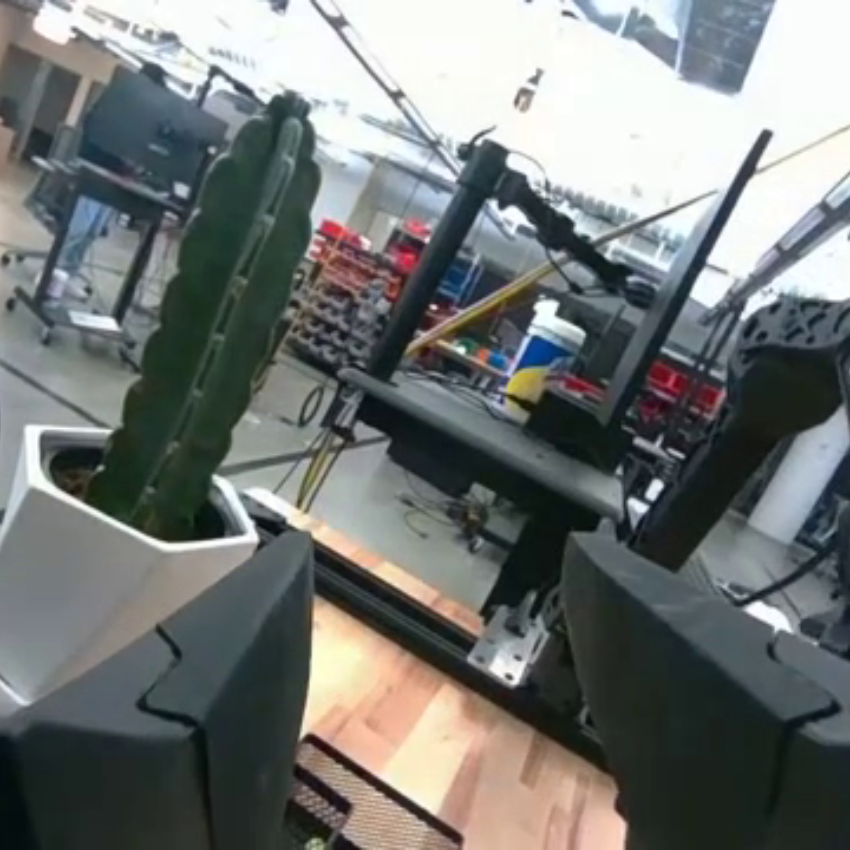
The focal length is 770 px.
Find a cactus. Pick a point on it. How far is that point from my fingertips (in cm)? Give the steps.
Where the fingertips would meet: at (443, 567), depth ≈ 11.0 cm
Cactus: at (211, 345), depth ≈ 39.1 cm
Forward = object depth - fingertip depth = 39.1 - 11.0 = 28.1 cm
Right of the fingertips ≈ -9.2 cm
Down from the fingertips ≈ -6.4 cm
Straight-line distance = √(forward² + right² + down²) = √(28.1² + (-9.2)² + (-6.4)²) = 30.3 cm
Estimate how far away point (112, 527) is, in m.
0.371
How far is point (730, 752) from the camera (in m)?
0.066
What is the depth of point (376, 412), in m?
1.110
